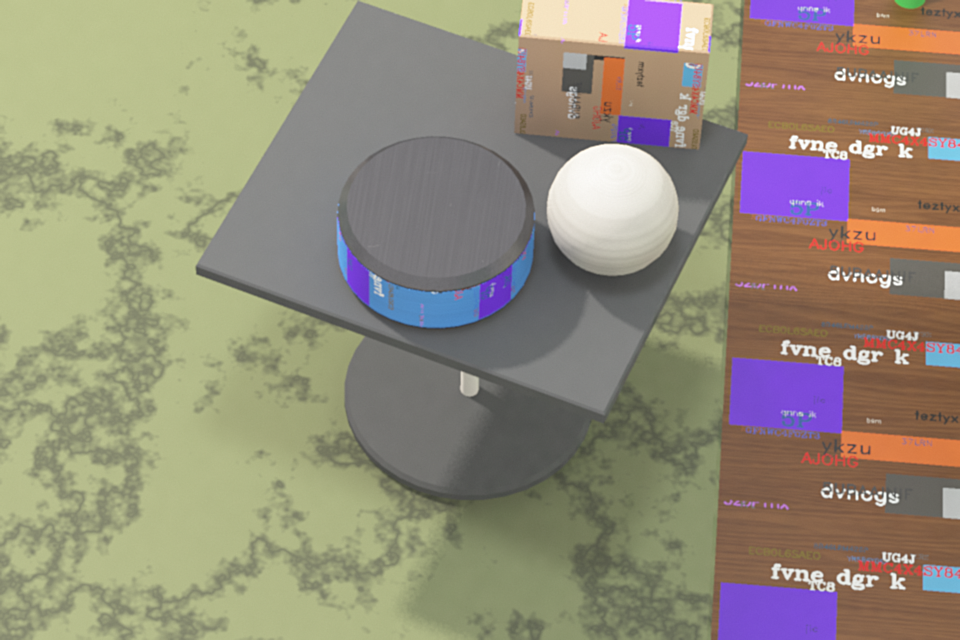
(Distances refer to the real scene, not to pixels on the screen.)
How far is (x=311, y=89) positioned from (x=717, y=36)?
305 mm

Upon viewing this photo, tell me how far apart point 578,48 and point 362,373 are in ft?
0.751

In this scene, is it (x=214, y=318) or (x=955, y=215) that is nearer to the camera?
(x=214, y=318)

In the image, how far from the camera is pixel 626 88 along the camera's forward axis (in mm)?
1621

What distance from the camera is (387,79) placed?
1671 mm

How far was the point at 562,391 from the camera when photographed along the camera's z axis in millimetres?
1570

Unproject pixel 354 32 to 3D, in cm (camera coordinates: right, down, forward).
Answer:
(-5.7, -13.2, 168.8)

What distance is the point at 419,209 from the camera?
5.191 ft

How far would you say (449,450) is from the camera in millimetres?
1726

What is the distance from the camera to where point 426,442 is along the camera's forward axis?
1729mm

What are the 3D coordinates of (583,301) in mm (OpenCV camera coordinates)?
(45, -8, 1599)

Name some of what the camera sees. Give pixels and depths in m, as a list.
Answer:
- box (613, 70): 1.613 m
- can (435, 232): 1.575 m

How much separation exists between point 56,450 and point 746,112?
55.57 inches

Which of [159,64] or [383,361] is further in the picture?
[159,64]

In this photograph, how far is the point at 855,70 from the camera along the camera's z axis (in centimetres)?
308.8

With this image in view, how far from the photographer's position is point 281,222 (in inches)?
63.81

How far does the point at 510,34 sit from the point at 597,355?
13.87 inches

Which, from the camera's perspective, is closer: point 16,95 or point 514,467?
point 514,467
